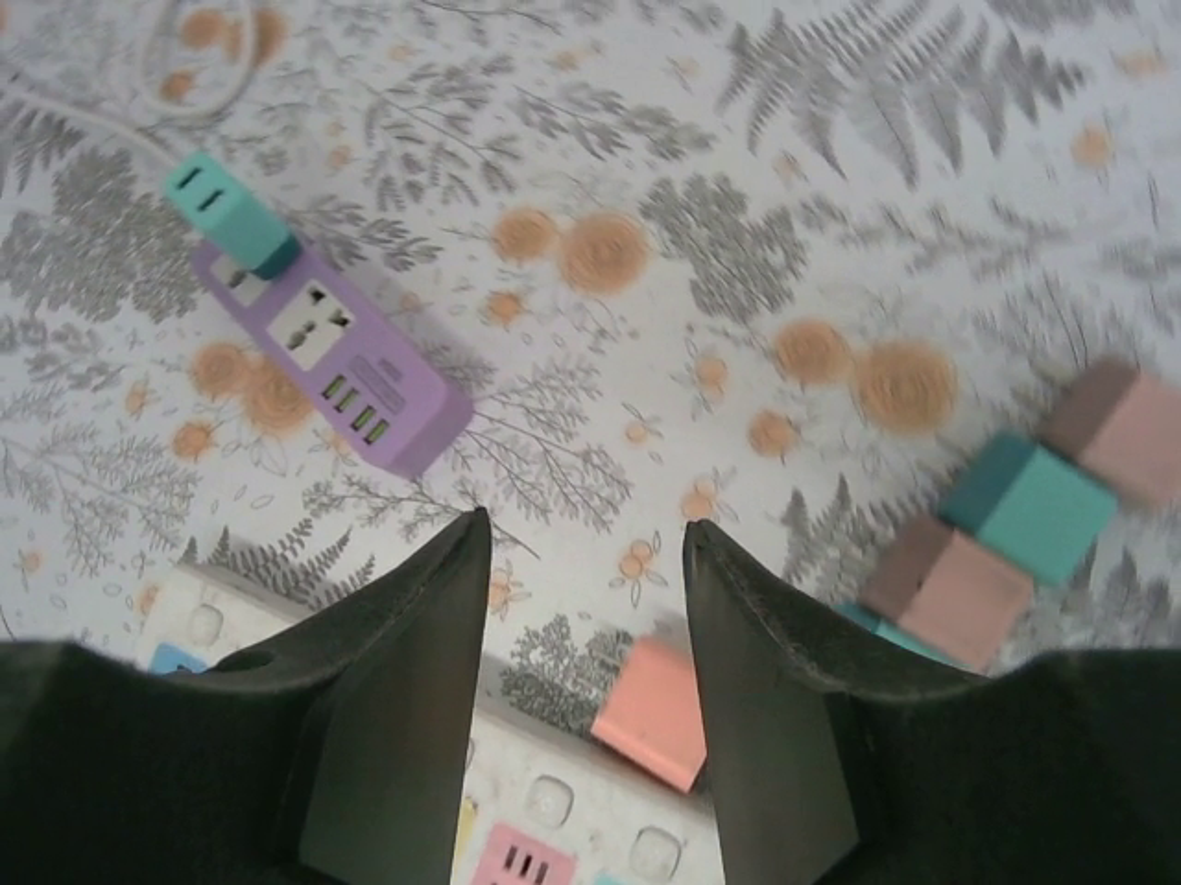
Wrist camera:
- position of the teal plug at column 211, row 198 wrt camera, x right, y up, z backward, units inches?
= [-6.3, 4.0, -11.9]
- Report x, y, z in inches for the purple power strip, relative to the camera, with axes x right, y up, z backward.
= [-3.9, 1.1, -12.6]
